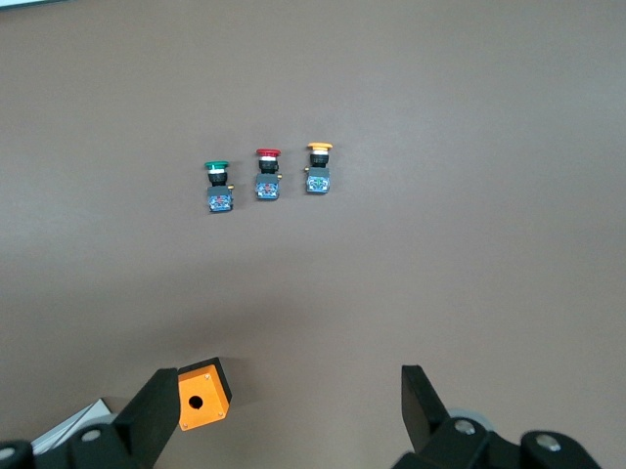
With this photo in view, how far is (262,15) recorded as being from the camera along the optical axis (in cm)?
58.7

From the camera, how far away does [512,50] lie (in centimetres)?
60.4

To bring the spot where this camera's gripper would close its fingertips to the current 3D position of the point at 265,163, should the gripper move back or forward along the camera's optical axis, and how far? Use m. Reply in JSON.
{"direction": "forward", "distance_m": 0.420}

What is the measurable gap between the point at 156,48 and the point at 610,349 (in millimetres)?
914

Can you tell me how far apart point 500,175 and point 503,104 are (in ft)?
0.378

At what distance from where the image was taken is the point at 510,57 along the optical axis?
60.5 cm

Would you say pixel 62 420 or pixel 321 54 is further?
pixel 62 420

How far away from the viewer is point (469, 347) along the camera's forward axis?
0.650 m

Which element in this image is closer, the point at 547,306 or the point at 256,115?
the point at 256,115

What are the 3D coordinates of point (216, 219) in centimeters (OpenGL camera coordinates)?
(-16.1, 2.7, -61.7)

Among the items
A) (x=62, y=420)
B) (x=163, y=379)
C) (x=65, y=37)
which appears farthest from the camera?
(x=62, y=420)

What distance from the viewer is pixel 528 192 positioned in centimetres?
62.7

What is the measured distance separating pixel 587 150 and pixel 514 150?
12.3 cm

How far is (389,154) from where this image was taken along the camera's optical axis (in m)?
0.615

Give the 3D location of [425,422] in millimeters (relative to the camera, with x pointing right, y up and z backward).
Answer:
(34, -57, -115)

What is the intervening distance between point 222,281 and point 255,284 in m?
0.055

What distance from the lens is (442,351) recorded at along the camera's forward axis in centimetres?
64.9

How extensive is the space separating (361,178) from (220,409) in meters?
0.427

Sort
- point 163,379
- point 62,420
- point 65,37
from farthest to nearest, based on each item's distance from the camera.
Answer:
1. point 62,420
2. point 65,37
3. point 163,379

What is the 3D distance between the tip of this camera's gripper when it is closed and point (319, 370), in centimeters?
51.1

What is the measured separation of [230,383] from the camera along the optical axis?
0.642m

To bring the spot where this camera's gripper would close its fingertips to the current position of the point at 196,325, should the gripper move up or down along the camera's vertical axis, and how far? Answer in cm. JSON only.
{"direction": "down", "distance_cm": 9.1}

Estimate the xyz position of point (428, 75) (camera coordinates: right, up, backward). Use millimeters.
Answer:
(182, 258, -604)

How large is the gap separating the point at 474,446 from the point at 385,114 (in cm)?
57.3

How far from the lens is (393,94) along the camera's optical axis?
0.605 meters

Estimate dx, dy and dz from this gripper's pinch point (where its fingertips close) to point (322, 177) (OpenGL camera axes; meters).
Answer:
(0.021, 0.150, -0.422)

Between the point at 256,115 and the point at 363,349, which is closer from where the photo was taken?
the point at 256,115
